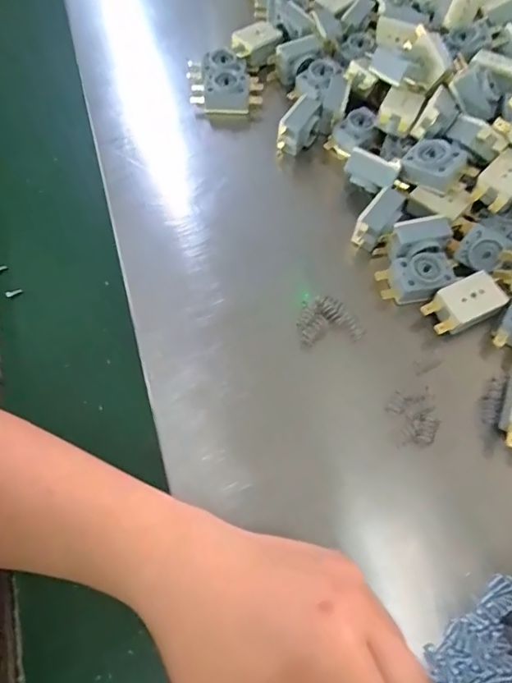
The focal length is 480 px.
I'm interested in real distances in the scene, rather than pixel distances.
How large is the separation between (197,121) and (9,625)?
384 mm

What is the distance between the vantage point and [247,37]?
0.413 m

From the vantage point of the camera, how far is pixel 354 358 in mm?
315

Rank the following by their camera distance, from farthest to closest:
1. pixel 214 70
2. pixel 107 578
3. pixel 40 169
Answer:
pixel 40 169, pixel 214 70, pixel 107 578

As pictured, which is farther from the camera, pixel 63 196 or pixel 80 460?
pixel 63 196

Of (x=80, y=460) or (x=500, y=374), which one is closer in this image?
(x=80, y=460)

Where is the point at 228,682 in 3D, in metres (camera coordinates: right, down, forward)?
(-0.011, 0.132, 0.185)

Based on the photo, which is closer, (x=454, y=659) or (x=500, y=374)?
(x=454, y=659)

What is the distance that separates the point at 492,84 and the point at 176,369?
0.306 meters

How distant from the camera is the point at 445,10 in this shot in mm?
386

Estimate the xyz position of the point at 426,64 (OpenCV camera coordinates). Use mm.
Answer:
(130, -211, 365)

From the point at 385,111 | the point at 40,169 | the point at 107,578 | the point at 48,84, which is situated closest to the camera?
the point at 107,578

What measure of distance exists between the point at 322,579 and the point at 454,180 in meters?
0.269

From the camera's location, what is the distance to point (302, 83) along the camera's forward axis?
400 millimetres

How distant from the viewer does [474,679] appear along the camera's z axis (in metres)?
0.237

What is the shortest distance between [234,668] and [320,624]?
0.124 ft

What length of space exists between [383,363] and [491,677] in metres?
0.174

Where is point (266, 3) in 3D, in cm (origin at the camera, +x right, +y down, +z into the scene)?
(1.0, -31.6, 44.8)

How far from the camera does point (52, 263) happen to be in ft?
2.167

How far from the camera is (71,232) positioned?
2.053 feet

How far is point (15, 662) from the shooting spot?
26.1 centimetres

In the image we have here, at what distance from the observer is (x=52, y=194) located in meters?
0.566

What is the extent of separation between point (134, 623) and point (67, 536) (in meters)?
0.083
